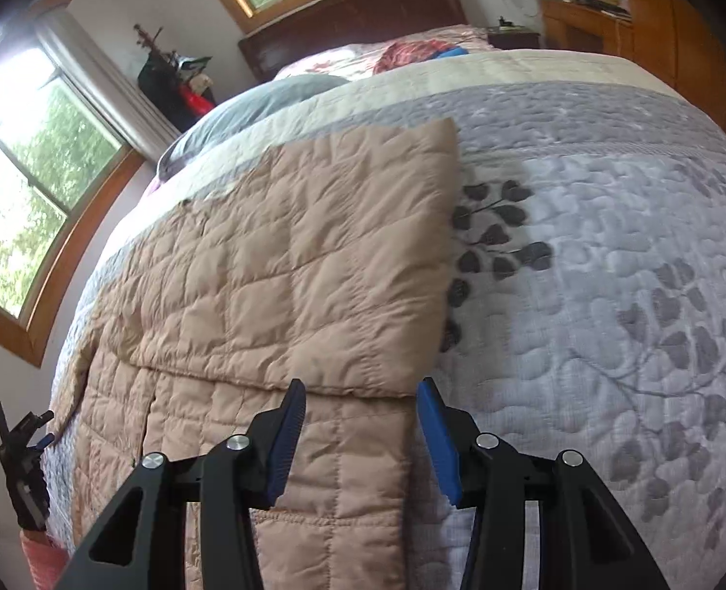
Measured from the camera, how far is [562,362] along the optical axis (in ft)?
0.407

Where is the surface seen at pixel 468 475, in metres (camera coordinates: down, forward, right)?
(0.048, 0.065, 0.028)

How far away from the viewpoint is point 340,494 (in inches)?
4.65

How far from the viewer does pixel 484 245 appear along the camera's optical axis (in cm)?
17.6

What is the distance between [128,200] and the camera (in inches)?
51.33

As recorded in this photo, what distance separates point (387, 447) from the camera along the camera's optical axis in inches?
4.96

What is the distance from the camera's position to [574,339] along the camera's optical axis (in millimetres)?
127

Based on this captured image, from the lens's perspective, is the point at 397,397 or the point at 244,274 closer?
the point at 397,397

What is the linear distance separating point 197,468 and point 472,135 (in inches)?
11.98

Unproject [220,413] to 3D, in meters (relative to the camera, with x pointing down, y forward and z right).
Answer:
(0.077, 0.168, -0.094)

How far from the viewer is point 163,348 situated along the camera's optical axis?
23.1 cm

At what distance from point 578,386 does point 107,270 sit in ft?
2.696

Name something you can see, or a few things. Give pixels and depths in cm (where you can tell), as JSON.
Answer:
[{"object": "dark headboard", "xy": [361, 16]}, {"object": "grey pillow", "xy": [263, 99], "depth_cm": 71.6}, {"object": "wooden dresser", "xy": [593, 21]}, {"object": "tan quilted garment", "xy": [283, 279], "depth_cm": 19.7}, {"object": "grey leaf-patterned quilt", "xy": [603, 294], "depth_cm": 12.9}, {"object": "black bag", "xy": [172, 91], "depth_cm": 143.0}]

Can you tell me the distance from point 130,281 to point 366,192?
379 mm

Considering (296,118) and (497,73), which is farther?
(296,118)

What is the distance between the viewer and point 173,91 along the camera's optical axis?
4.690ft

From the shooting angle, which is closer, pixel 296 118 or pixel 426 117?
pixel 426 117

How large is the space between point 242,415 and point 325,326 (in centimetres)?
7.8
